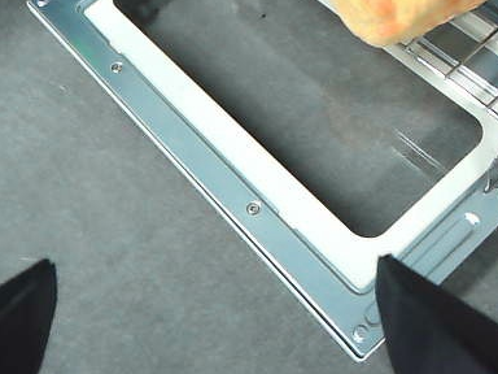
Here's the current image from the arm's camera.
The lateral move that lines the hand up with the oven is 3 inches to the right.
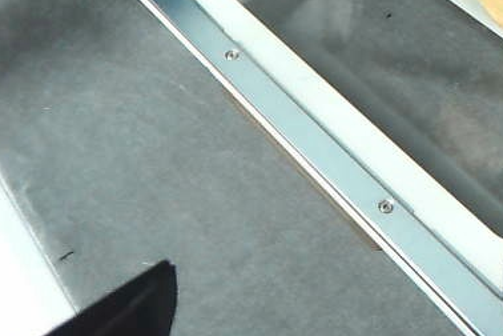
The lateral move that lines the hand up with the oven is 3 inches to the right.
